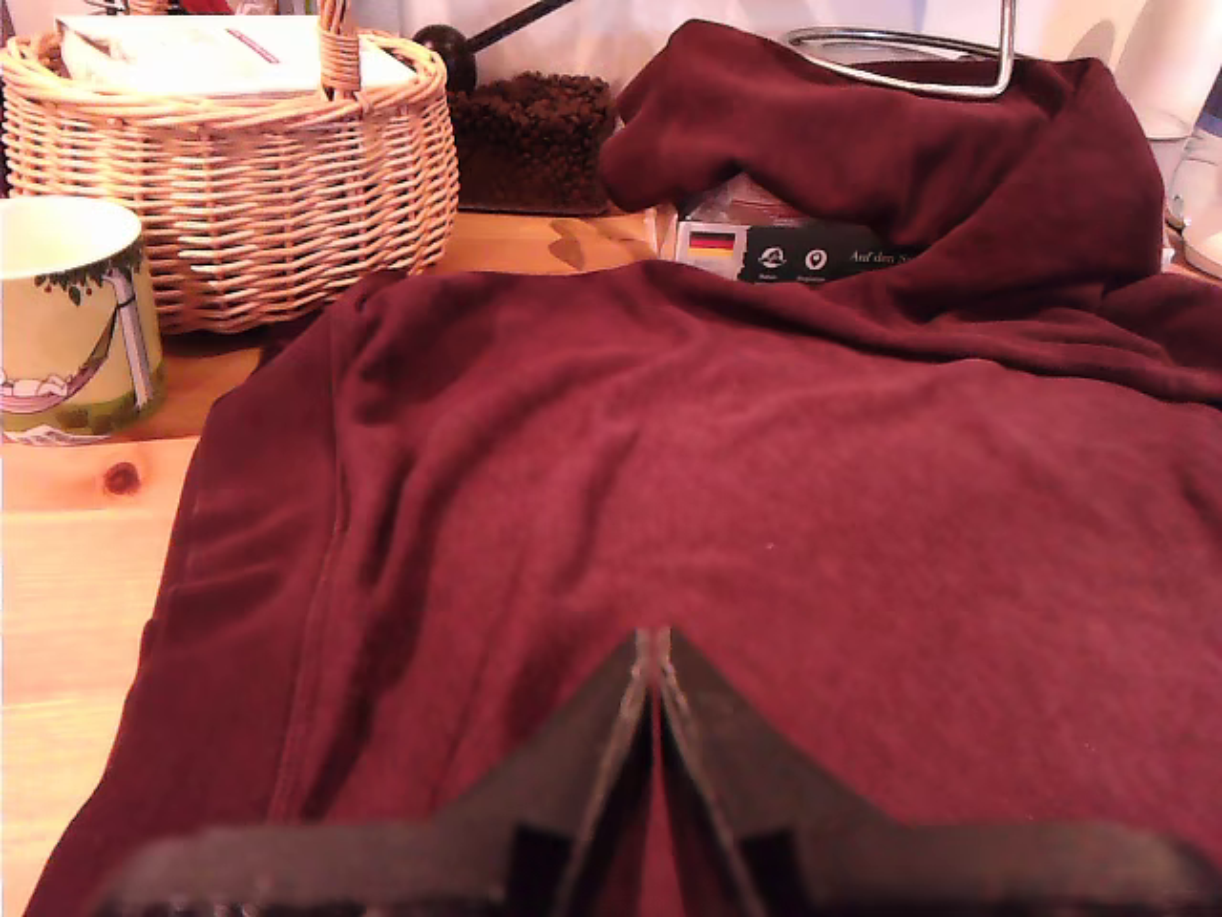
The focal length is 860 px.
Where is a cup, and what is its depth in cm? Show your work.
Pixel: (83, 371)
Edges: (83, 199), (83, 442)
Apparent span = 442 - 199 = 243 px
Real span ~ 11.0 cm
Distance = focal length * real span / apparent span = 860 * 11.0 / 243 = 38.9 cm
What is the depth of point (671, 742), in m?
0.105
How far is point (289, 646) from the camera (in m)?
0.281
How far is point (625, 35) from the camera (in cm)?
72.9
